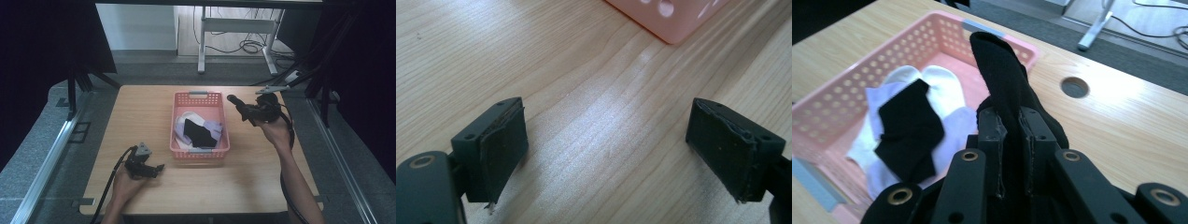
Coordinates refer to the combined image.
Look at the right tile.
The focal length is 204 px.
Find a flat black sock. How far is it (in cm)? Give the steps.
Pixel: (908, 128)
Edges: (884, 127), (943, 133)
Span in the image = sqrt((943 - 884)^2 + (133 - 127)^2) = 59 px
Actual span: about 8.4 cm
Depth = focal length * actual span / span in the image = 204 * 8.4 / 59 = 29.0 cm
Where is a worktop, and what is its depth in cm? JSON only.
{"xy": [1075, 87], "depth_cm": 36.9}
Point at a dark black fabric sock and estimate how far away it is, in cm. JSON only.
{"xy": [997, 66], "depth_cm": 10.1}
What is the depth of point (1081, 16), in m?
1.508
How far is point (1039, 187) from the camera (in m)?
0.078
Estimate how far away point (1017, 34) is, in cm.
43.8
